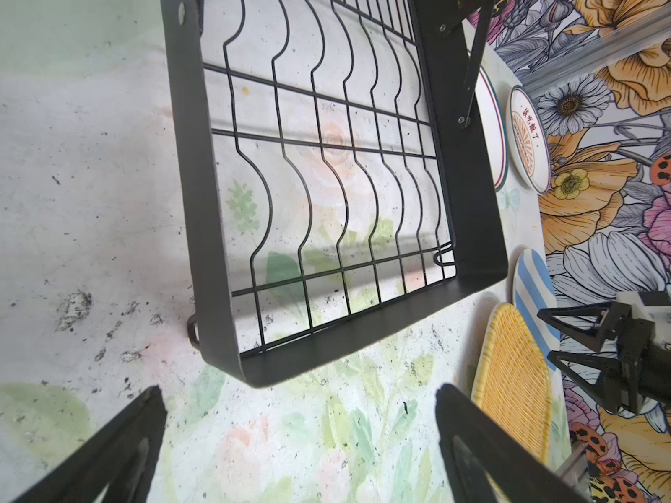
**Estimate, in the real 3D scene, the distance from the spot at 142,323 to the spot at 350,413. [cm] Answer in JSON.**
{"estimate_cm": 16.9}

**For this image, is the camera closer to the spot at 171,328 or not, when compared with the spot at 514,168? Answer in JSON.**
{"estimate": true}

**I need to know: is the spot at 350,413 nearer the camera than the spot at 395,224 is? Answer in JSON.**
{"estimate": true}

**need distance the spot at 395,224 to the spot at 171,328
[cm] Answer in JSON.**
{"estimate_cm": 21.8}

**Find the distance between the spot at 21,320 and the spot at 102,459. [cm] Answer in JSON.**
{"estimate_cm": 10.2}

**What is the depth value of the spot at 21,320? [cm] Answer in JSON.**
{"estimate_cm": 11.0}

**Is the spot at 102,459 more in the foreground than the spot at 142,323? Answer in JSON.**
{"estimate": true}

